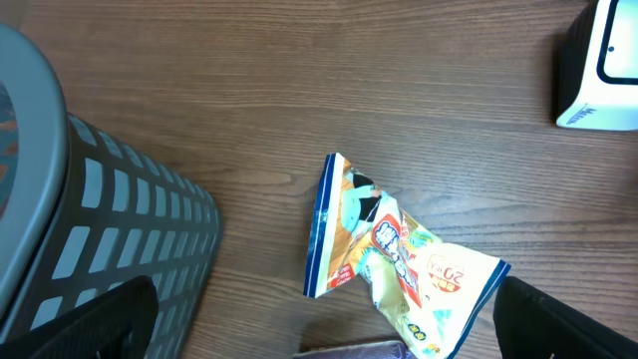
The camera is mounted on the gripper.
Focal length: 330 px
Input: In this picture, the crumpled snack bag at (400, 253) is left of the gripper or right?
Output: right
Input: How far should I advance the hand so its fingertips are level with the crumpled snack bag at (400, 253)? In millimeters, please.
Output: 161 millimetres
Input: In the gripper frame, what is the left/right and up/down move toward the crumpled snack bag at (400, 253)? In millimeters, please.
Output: right 71 millimetres and down 114 millimetres
